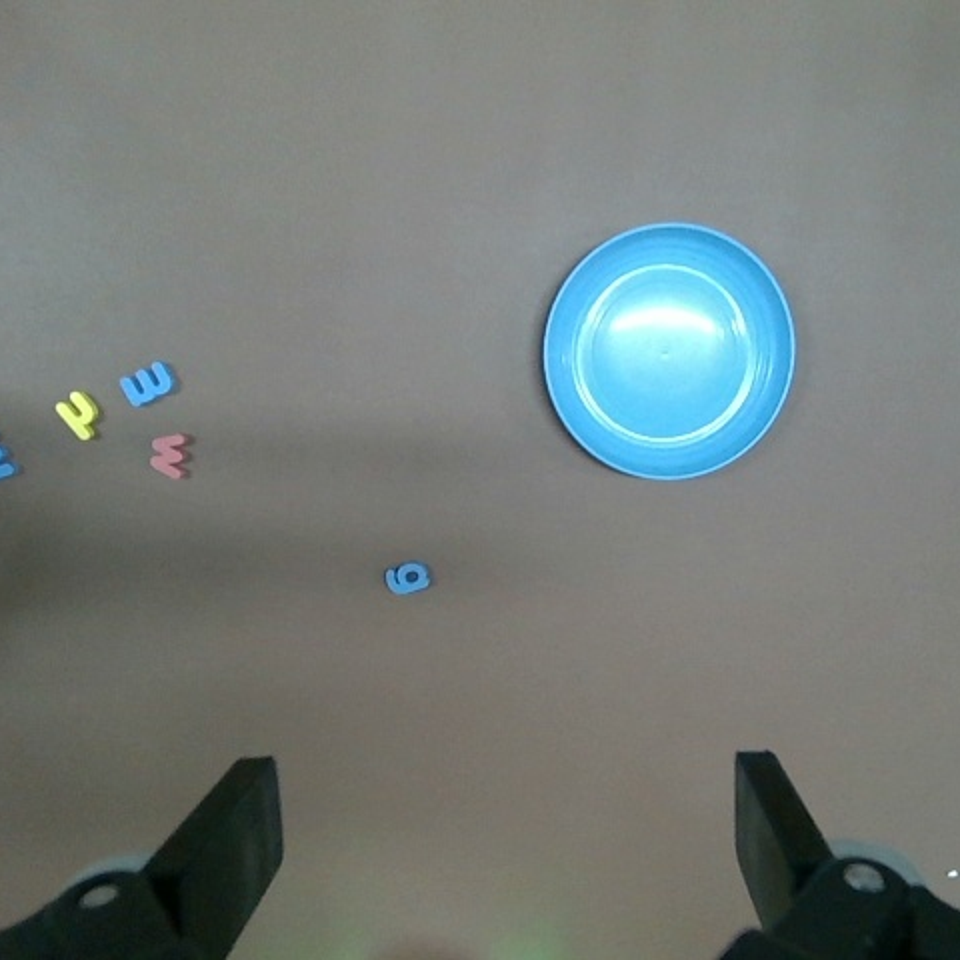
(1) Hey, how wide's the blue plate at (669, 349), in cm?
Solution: 19.5cm
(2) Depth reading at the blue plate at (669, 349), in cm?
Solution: 61.5cm
